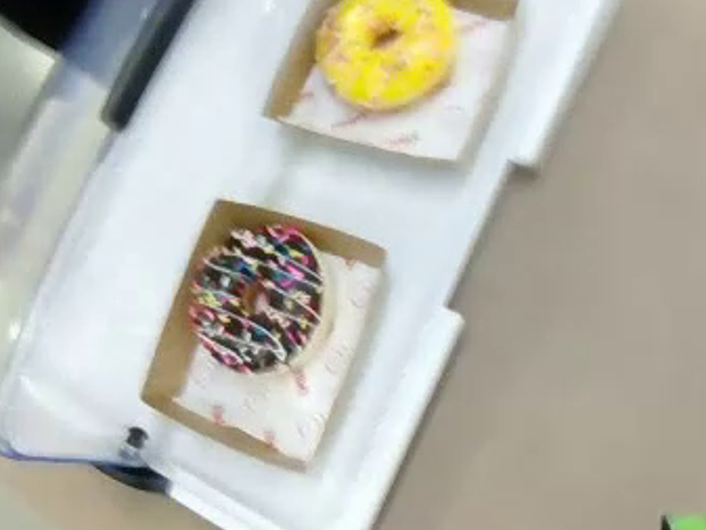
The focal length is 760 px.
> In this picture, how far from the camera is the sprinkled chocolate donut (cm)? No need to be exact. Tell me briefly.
I'd estimate 46 centimeters.
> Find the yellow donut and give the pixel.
(386, 38)
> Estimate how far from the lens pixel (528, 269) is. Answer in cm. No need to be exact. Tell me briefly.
Estimated at 45 centimeters.
